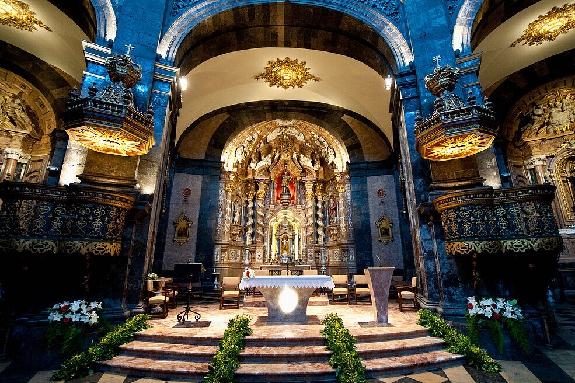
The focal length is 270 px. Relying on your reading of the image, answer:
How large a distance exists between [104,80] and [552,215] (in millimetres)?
8636

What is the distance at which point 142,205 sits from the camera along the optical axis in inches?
199

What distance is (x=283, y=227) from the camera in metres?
14.2

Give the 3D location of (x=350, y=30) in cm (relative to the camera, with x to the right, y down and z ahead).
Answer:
(193, -491, 813)

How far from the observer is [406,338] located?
163 inches

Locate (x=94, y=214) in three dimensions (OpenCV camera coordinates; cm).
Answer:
(-303, 37, 426)

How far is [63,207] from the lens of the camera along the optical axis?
4.15m

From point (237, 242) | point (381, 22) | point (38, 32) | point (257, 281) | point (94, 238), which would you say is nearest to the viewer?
point (94, 238)

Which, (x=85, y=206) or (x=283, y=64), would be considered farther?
(x=283, y=64)

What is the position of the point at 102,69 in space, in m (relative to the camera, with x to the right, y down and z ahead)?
(-3.99, -2.63, 5.87)

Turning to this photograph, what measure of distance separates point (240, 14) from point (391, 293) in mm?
10183

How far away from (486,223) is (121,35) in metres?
8.44

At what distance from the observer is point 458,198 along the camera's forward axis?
440cm

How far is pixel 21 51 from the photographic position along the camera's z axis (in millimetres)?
9623

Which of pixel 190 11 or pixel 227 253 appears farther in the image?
pixel 227 253

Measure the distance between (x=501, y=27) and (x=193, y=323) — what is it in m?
11.5

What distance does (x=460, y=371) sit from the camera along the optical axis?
11.0 feet

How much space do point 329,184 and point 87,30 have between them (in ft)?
35.2

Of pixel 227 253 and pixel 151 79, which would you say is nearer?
pixel 151 79

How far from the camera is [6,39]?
30.5 feet

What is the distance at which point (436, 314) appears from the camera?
4.68 metres

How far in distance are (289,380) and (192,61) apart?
8.58m

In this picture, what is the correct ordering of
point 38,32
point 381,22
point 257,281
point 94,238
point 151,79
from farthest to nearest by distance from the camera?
point 38,32 > point 381,22 > point 151,79 > point 257,281 > point 94,238
